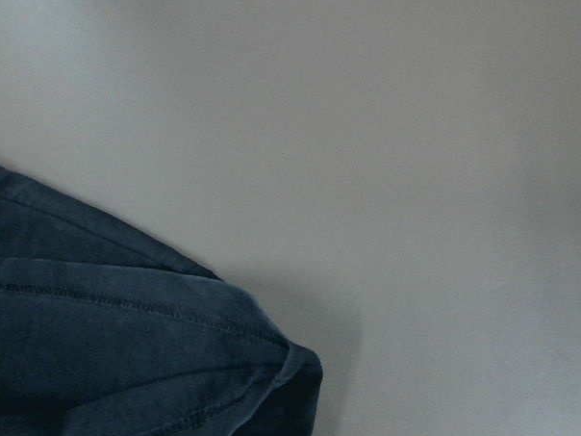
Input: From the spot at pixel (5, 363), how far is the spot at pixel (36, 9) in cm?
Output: 21.9 centimeters.
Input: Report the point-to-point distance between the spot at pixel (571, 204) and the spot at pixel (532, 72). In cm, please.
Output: 9.0 centimeters.
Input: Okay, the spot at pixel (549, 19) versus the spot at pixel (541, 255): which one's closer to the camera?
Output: The spot at pixel (541, 255).
